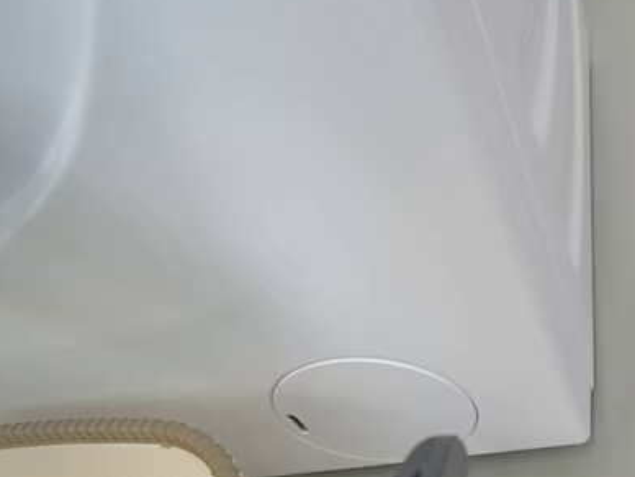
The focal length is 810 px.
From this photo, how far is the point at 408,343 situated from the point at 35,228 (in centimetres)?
15.3

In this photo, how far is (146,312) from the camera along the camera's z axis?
1.284 ft

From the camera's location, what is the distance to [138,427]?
41.5 centimetres

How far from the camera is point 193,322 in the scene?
1.285ft

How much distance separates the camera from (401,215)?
0.32 meters

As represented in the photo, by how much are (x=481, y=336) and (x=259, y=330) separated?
0.10 m

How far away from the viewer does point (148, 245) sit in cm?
35.5

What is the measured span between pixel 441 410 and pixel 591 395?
0.08 m

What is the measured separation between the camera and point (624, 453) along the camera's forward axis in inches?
16.69

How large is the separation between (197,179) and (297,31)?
0.08 meters

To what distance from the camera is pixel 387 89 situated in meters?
0.28

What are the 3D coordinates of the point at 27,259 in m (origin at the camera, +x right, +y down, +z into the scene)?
(-0.111, 0.010, 0.378)

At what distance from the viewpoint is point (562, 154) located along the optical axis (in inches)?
16.61

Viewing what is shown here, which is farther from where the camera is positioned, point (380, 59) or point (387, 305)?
point (387, 305)

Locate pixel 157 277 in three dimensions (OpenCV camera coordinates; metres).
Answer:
(-0.062, 0.017, 0.371)

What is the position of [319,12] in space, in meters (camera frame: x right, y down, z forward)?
(0.002, -0.067, 0.260)

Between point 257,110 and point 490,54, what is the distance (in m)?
0.08

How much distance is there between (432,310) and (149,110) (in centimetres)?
13.5

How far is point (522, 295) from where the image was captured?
0.34 m
